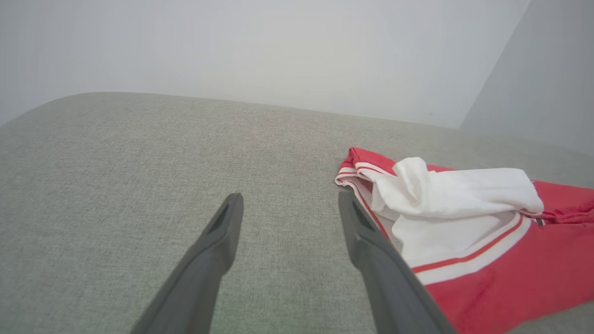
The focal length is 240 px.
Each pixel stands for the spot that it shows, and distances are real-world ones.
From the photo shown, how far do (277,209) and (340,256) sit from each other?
0.066 metres

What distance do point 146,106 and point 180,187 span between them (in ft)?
0.689

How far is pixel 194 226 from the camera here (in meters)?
0.196

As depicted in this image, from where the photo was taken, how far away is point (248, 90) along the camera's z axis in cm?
56.6

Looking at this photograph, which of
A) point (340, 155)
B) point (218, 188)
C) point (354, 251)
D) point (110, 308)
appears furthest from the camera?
point (340, 155)

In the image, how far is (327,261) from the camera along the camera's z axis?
18.5cm

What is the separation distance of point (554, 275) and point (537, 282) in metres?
0.022

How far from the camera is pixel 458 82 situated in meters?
0.564

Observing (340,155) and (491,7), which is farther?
(491,7)

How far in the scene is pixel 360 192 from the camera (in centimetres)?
24.0

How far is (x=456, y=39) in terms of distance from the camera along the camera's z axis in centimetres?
51.0

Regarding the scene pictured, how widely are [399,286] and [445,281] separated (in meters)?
0.126

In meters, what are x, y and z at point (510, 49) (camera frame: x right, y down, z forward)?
(0.489, -0.268, 0.518)

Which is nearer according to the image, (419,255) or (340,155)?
(419,255)

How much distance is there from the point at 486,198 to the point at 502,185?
0.021 meters

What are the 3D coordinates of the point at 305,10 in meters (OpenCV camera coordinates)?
(0.018, -0.319, 0.465)

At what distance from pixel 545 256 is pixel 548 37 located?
1.919 feet

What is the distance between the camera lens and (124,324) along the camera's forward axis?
14.2cm

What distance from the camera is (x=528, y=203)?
0.193 meters

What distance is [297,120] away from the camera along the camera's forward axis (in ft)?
1.190

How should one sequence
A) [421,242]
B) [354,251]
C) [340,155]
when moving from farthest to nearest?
1. [340,155]
2. [421,242]
3. [354,251]

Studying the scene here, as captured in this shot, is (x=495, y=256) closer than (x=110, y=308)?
No

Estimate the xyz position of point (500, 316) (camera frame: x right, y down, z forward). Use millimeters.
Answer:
(138, 101, 159)
